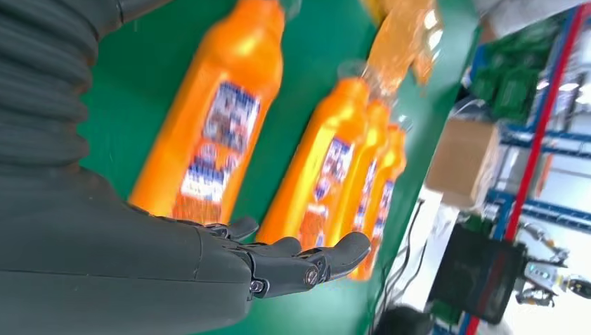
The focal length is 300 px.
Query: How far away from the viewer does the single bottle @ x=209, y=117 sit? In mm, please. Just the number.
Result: 240
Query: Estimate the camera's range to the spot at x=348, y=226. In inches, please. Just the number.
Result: 16
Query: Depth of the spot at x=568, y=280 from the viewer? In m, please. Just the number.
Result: 2.94
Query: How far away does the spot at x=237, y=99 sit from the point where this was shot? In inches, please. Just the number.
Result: 10
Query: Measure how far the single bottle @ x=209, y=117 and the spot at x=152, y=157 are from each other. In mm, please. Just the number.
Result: 58
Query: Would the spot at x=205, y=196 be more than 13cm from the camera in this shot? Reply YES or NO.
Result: YES
